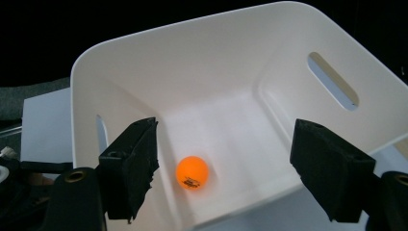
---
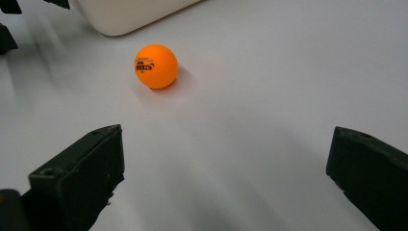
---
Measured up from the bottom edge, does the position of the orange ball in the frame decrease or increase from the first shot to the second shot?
increase
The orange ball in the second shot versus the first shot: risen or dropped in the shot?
risen
